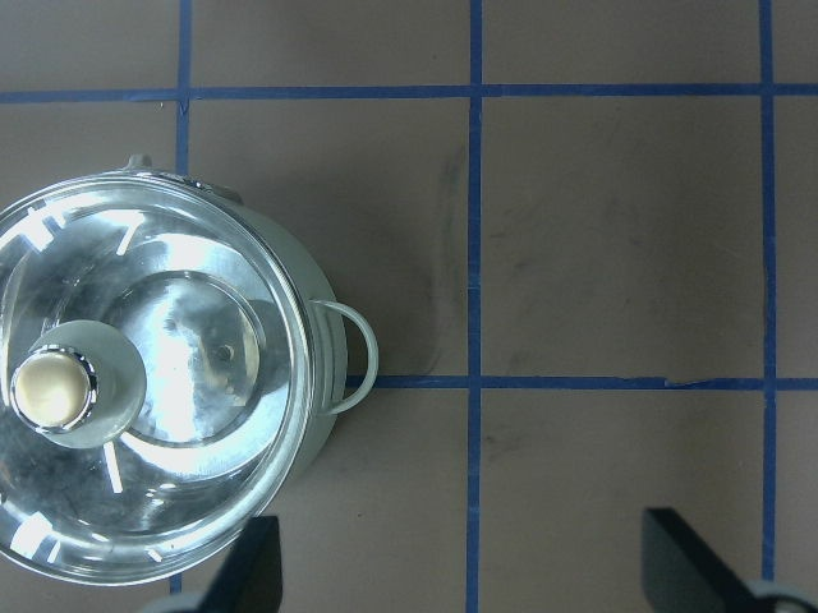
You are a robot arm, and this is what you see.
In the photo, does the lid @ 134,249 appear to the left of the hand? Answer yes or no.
Yes.
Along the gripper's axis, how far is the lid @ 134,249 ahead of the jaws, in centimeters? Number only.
27.8
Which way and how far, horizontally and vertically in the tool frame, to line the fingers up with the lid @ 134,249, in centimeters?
21.4 left, 7.4 up
